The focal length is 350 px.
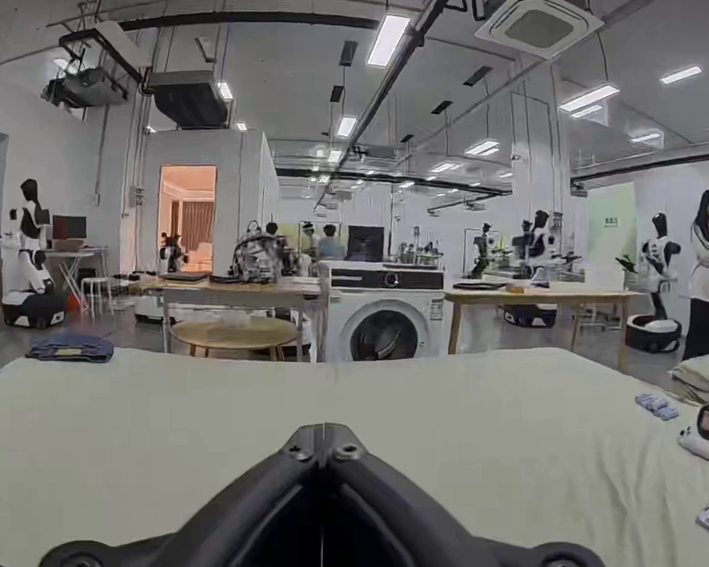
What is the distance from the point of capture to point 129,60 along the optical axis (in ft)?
11.132

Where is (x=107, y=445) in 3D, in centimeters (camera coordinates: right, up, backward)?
(-45.0, -30.9, -49.2)

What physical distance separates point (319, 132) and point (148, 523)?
927.0 cm

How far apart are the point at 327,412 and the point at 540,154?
7.400 m

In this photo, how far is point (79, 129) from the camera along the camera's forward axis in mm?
4353

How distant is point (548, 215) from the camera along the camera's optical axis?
4.343 m

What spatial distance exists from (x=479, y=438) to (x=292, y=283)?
4.475ft

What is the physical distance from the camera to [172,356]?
1.036 metres

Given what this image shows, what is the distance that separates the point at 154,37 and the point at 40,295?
4.893m

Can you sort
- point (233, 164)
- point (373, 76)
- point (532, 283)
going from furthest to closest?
point (373, 76)
point (233, 164)
point (532, 283)

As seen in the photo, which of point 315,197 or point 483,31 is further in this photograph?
point 315,197

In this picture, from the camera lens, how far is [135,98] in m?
4.882

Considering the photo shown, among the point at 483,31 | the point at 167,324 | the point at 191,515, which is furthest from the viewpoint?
the point at 483,31

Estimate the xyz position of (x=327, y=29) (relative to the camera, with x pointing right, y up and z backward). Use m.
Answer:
(-0.419, 5.061, -5.713)

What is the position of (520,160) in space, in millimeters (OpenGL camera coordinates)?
(3566, 2556, -6607)

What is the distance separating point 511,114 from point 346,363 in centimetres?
773.2

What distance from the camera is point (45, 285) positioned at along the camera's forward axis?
2630 mm

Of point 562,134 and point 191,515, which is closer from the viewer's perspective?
point 191,515

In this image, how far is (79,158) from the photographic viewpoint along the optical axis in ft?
14.589

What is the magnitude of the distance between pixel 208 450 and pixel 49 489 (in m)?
0.305

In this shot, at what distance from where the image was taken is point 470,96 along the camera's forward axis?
27.280ft

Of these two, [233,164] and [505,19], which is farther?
[233,164]

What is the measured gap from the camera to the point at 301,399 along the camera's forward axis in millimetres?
858
